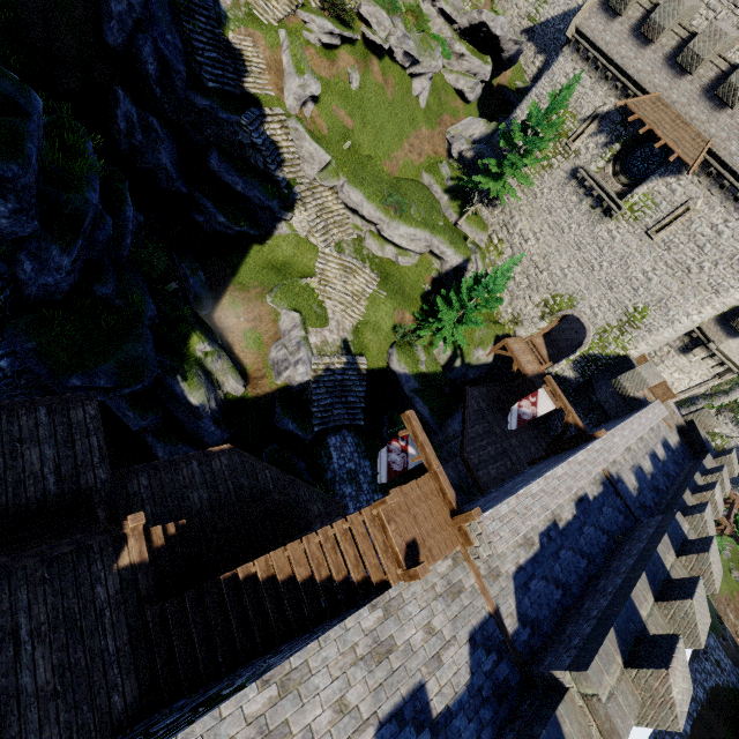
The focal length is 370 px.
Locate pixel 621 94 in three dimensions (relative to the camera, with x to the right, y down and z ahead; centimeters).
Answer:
(1564, -1707, 2291)

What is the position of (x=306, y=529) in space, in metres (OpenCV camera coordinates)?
(-2.41, 6.11, 14.12)

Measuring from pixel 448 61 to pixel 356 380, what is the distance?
2955 cm

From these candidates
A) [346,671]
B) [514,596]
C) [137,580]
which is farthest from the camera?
[514,596]

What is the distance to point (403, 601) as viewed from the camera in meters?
8.41

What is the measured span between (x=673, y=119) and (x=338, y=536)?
2801 centimetres

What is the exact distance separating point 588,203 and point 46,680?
32.1 meters

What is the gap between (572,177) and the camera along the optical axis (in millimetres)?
25422

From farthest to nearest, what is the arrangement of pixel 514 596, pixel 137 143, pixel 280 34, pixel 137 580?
pixel 280 34 > pixel 137 143 > pixel 514 596 > pixel 137 580

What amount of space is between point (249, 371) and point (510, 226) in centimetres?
2214

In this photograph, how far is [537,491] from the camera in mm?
11461

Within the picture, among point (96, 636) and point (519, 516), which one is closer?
point (96, 636)

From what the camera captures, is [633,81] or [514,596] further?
[633,81]

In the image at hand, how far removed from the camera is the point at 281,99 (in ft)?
70.8

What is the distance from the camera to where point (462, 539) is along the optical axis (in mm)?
10008

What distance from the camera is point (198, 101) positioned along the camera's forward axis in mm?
18047

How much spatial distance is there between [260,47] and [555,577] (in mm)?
28563

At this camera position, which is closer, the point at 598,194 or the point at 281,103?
the point at 281,103

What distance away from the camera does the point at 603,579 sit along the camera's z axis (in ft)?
38.9

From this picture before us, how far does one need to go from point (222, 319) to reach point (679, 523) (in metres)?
22.6

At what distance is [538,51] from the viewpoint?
38.4 meters

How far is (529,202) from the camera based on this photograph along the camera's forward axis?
27719mm

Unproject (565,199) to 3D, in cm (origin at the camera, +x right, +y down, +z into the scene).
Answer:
(1371, -1193, 2588)
